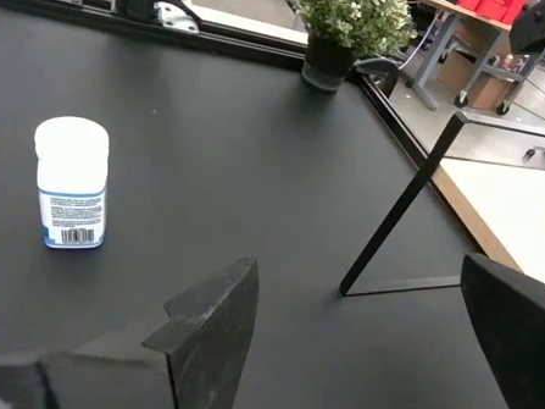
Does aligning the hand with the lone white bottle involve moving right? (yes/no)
No.
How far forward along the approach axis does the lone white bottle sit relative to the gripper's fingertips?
0.14 meters.
